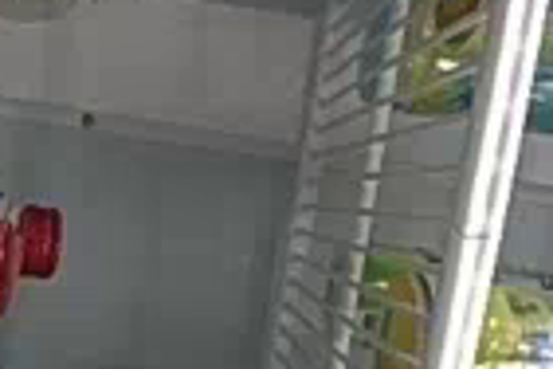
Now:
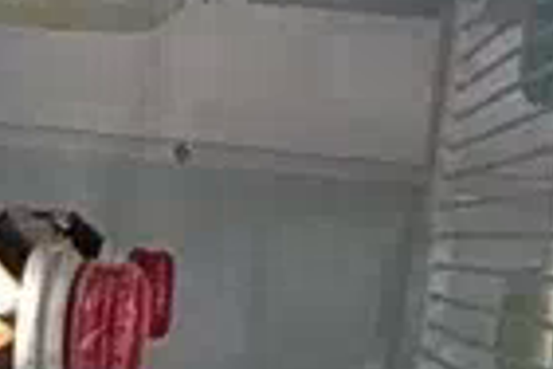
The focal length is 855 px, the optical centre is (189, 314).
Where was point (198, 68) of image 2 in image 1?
[104, 47]
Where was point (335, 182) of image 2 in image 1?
[219, 154]
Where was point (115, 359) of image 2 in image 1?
out of view
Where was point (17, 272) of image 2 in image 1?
out of view
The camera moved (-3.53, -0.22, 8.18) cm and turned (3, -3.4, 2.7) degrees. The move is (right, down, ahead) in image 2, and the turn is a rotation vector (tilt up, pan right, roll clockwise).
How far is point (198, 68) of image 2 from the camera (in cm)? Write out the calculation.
In image 1: (104, 47)
Lens distortion: small
Without the rotation = (104, 47) rotated by (-3, 3.4, -2.7) degrees = (145, 99)
Disparity in x = 145 - 198 = -53 px
Pixels from centre = 145 - 189 = -44 px
Depth = (focal length * move right - pixels from centre * move ahead) / disparity = (855 * (-3.53) - (-44) * 8.18) / (-53) = (-3018.15 - (-359.92)) / (-53) = -2658.23 / (-53) = 50.2 cm
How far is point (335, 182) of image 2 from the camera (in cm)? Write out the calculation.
In image 1: (219, 154)
Lens distortion: small
Without the rotation = (219, 154) rotated by (-3, 3.4, -2.7) degrees = (263, 197)
Disparity in x = 263 - 335 = -72 px
Pixels from centre = 263 - 189 = 74 px
Depth = (focal length * move right - pixels from centre * move ahead) / disparity = (855 * (-3.53) - 74 * 8.18) / (-72) = (-3018.15 - 605.32) / (-72) = -3623.47 / (-72) = 50.3 cm
